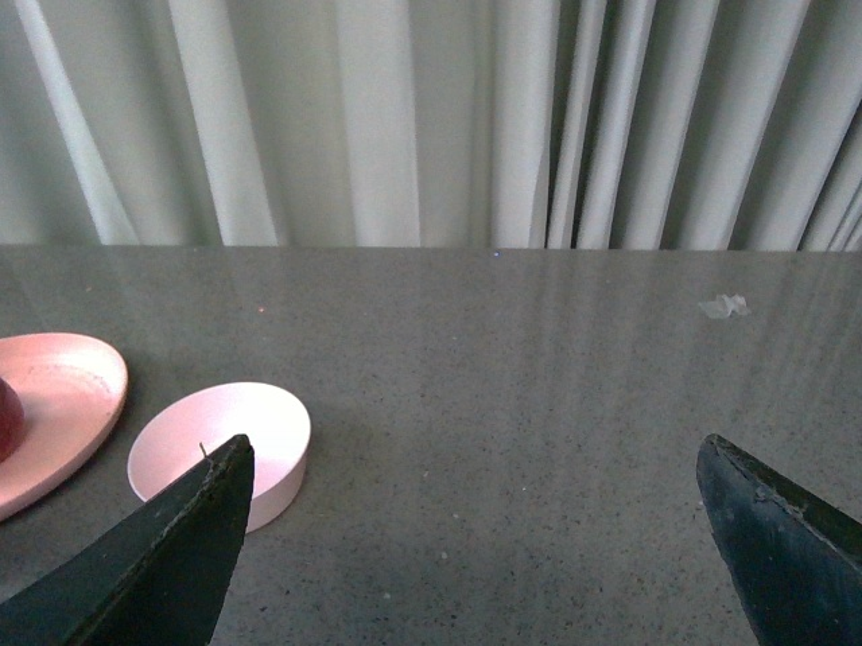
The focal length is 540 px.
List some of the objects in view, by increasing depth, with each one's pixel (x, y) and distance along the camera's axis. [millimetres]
pink plate: [276, 424]; 409 mm
dark red apple: [11, 411]; 410 mm
pink plate: [72, 388]; 471 mm
white curtain: [586, 124]; 618 mm

